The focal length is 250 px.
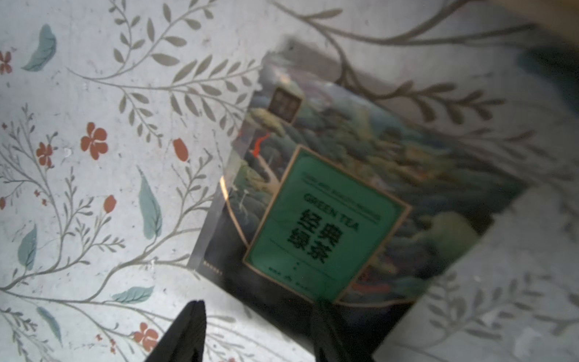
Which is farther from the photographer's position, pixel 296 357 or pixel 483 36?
pixel 296 357

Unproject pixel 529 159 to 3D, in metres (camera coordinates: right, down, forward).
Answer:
(0.069, -0.006, 0.080)

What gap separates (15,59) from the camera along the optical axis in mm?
108

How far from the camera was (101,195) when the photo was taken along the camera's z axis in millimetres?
112

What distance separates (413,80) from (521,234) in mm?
55

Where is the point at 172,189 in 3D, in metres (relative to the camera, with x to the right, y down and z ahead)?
(-0.053, 0.003, 0.104)

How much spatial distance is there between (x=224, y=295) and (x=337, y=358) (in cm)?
5.6

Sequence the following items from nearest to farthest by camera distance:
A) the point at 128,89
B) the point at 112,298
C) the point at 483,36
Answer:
the point at 483,36
the point at 128,89
the point at 112,298

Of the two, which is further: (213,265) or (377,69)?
(213,265)

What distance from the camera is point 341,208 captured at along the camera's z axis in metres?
0.083

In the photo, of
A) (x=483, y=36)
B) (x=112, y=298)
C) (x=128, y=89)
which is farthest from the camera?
(x=112, y=298)

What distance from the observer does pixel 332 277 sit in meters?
0.090

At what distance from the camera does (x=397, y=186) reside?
80 millimetres

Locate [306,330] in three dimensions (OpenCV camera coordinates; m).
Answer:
(0.006, 0.055, 0.100)

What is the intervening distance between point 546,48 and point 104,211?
0.174 metres

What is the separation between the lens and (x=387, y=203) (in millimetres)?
81

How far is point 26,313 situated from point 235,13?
0.674 feet

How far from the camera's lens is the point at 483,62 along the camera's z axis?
78 mm

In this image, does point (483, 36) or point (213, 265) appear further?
point (213, 265)

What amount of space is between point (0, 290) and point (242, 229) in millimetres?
182

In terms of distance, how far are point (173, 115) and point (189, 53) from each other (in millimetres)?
24

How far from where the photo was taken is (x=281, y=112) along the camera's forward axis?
0.080 m

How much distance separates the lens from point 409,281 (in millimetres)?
88
